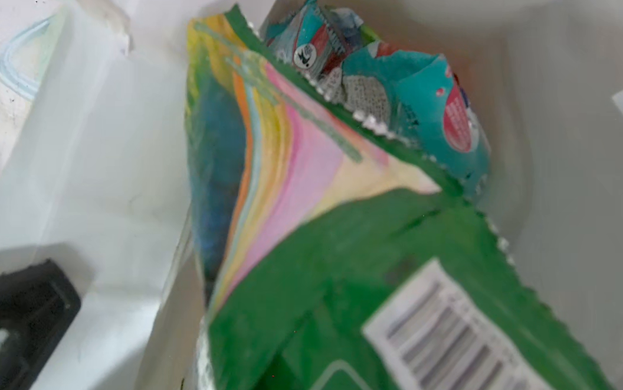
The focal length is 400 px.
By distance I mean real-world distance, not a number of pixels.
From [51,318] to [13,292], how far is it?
11 mm

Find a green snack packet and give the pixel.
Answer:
[371, 302]

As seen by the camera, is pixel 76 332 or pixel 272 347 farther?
pixel 76 332

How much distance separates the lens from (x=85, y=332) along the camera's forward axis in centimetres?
11.0

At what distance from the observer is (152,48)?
0.319ft

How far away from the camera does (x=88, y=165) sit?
0.324 feet

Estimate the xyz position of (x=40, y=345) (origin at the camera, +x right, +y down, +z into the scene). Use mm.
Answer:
(-67, 34, 96)

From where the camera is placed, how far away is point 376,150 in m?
0.077

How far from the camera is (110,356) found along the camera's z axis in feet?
0.378

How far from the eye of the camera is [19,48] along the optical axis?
0.357 metres

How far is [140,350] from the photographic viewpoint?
12.1 centimetres

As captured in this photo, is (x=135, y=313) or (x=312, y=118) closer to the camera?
(x=312, y=118)

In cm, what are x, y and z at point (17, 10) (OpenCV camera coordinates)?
(-29.1, -17.1, 35.7)

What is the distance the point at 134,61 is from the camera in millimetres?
95

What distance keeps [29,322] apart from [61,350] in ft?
0.051

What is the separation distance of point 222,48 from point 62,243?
6.4 centimetres

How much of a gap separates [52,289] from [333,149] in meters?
0.079
